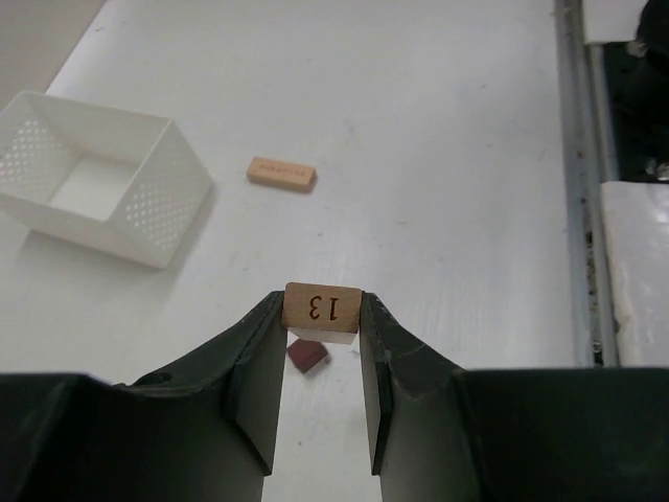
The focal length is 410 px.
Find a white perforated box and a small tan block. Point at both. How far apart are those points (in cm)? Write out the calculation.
White perforated box: at (110, 180), depth ≈ 49.1 cm
Small tan block: at (266, 172), depth ≈ 45.0 cm
Offset in the image plane ≈ 19.6 cm
Depth offset = 49.1 - 45.0 = 4.1 cm
Distance = √(offset in the image plane² + depth offset²) = √(19.6² + 4.1²) = 20.0 cm
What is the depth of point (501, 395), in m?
0.033
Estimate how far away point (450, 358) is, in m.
0.351
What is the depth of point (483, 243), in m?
0.394
